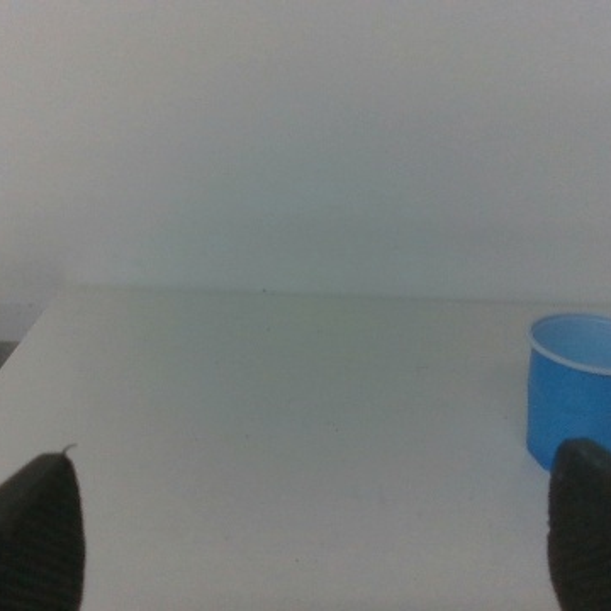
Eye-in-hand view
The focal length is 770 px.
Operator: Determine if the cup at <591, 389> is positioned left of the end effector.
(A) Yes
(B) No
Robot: B
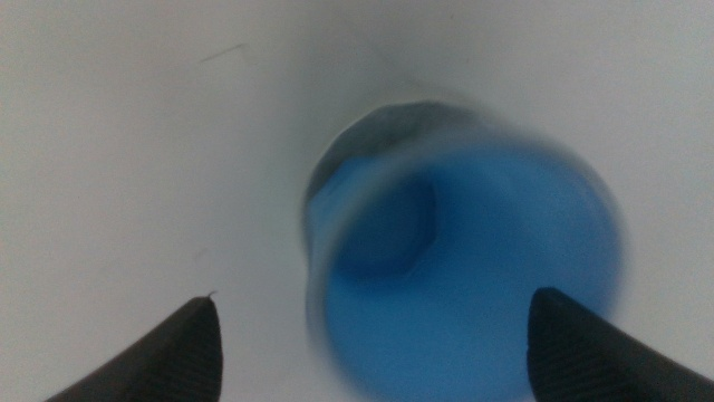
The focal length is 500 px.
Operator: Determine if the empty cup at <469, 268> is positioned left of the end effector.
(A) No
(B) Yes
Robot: A
